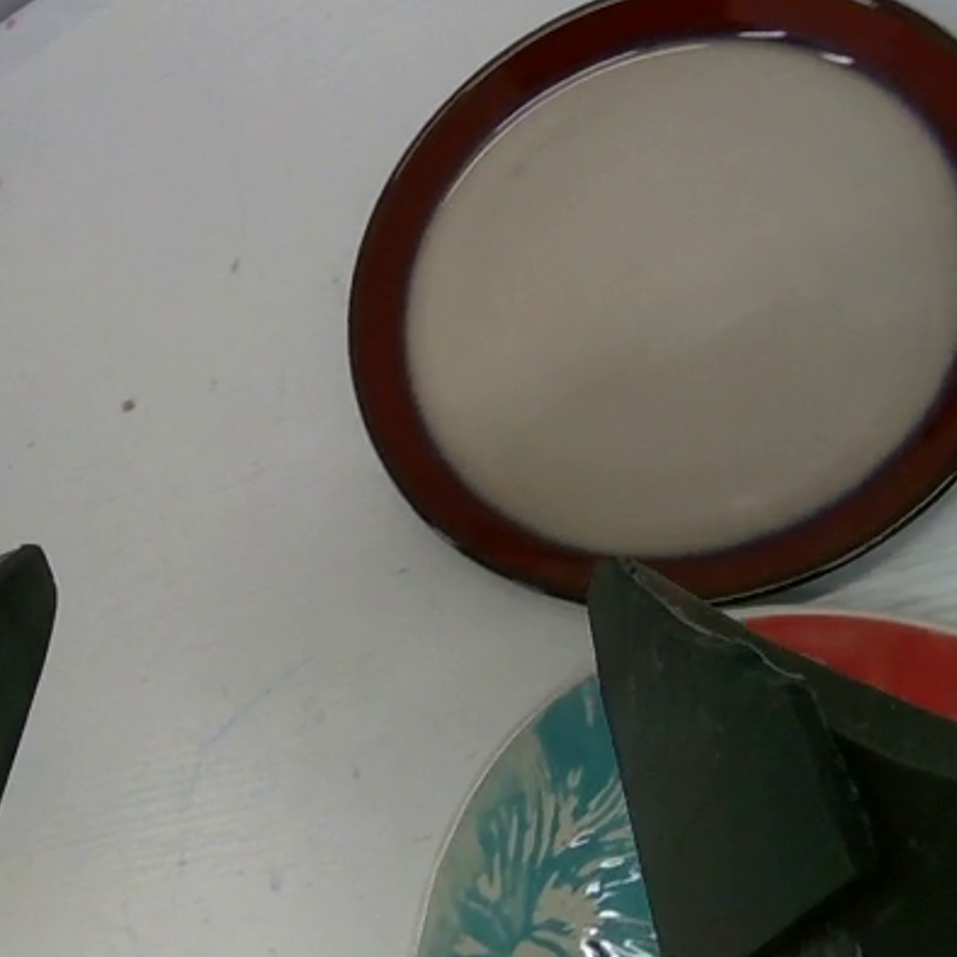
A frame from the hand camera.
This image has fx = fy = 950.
(1) Q: lateral offset of the maroon-rimmed cream plate at (705, 278) from the end effector's fingertips. Give it in centimeters. Digits only. Count left as positive.
Solution: -11.4
(2) If you want to line up with the small teal patterned plate at (538, 950), is it a left or a right move?
Solution: right
(3) The maroon-rimmed cream plate at (705, 278): how far in front of the fingers, along the direction the hand points? Give it in centimeters. Digits only.
Solution: 15.4
